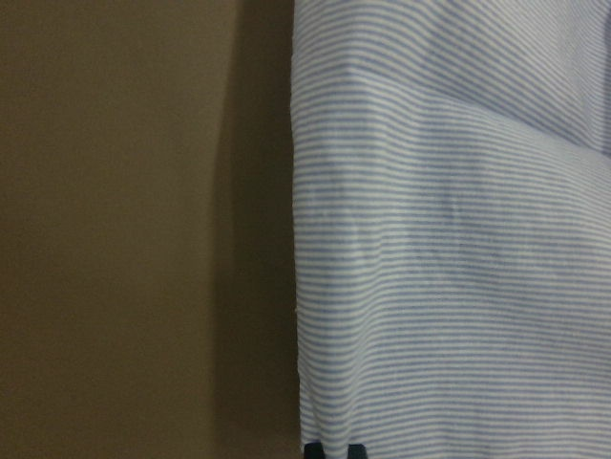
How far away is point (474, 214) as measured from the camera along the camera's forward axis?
0.172 meters

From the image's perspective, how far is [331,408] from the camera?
0.464 ft

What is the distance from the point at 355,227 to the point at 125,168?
7.9cm

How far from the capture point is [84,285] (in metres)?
0.144

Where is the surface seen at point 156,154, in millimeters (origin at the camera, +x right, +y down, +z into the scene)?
(-51, -27, 153)

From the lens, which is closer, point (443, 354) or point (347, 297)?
point (347, 297)

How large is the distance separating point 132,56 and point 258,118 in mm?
47

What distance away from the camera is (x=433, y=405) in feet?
0.557

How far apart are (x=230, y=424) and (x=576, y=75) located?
213 mm

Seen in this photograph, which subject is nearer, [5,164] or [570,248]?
[5,164]

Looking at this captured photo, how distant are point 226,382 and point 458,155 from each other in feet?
0.399

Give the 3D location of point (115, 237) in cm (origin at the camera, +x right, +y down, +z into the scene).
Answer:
(-6.3, 0.2, 14.8)

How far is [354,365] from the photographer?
0.145 m

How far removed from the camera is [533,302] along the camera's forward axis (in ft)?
0.593

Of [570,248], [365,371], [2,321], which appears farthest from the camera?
[570,248]

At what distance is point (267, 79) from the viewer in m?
0.167

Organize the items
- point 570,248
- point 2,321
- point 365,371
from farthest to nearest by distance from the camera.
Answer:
point 570,248 → point 365,371 → point 2,321

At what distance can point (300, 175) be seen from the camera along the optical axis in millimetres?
145

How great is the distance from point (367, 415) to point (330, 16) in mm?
139

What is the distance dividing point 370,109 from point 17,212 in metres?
0.116

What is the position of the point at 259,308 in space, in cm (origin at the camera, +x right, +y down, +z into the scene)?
(-1.8, 2.9, 16.6)

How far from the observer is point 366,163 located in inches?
5.66

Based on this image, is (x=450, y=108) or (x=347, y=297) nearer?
(x=347, y=297)
